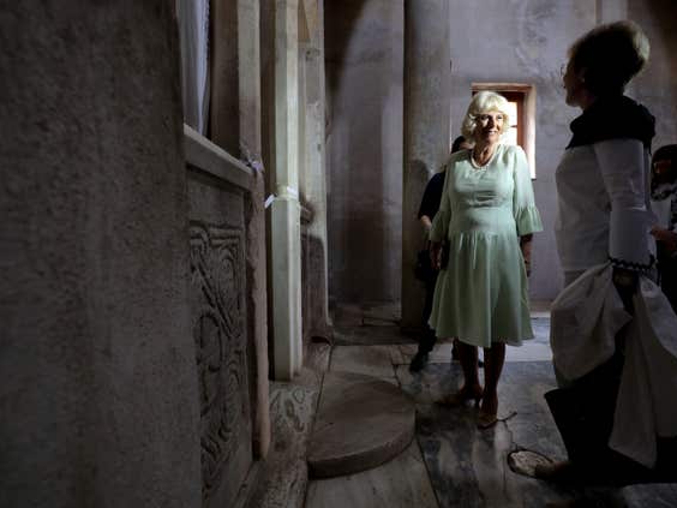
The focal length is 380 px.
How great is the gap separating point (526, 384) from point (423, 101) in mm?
2819

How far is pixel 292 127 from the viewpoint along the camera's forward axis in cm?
232

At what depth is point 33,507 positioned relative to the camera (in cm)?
36

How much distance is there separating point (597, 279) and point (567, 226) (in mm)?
247

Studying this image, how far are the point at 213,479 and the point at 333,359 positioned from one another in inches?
86.1

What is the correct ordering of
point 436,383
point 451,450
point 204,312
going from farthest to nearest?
1. point 436,383
2. point 451,450
3. point 204,312

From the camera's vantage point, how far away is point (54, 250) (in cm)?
38

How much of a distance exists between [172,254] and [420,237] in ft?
11.4

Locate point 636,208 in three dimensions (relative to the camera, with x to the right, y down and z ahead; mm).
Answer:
(944, -144, 1175)

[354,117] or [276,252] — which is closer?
[276,252]

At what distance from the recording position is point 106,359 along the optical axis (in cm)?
45

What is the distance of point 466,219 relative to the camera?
1.99m

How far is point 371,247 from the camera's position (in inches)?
231

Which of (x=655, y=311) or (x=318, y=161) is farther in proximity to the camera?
(x=318, y=161)

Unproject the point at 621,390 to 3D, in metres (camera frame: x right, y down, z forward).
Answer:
(0.94, 0.45, 1.24)

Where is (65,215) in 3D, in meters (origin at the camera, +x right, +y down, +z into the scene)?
(-0.28, -0.04, 0.39)

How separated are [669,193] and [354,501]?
10.9ft

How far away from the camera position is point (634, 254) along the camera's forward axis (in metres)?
1.19

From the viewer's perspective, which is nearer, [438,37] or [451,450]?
[451,450]

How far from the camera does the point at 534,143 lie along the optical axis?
19.1 feet

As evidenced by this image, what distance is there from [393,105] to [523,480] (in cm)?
529

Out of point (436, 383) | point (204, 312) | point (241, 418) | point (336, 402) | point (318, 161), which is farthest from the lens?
point (318, 161)

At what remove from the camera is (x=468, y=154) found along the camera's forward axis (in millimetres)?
2098
